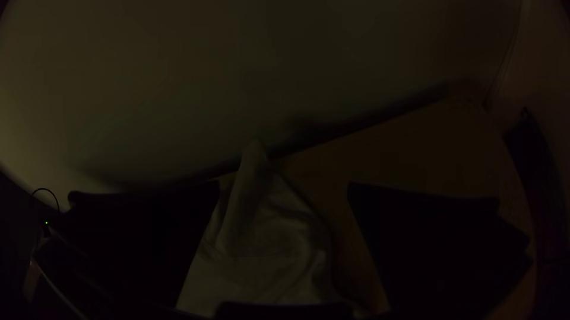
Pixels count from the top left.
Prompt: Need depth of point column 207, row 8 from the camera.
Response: 151 millimetres

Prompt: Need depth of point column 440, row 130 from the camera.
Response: 227 millimetres

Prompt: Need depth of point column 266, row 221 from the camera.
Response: 261 millimetres

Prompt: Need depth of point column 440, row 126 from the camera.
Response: 228 millimetres

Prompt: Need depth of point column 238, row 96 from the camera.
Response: 248 millimetres

